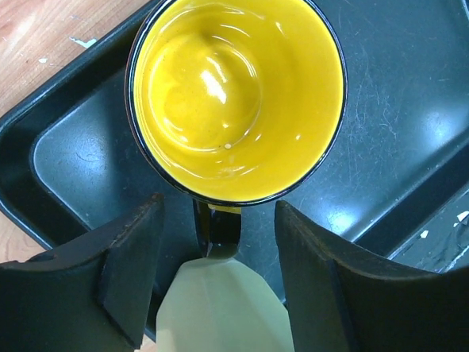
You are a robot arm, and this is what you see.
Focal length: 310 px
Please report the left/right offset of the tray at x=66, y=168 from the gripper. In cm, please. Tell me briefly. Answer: 9.3 centimetres to the left.
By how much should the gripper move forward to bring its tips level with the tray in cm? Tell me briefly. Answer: Roughly 3.4 centimetres ahead of the tips.
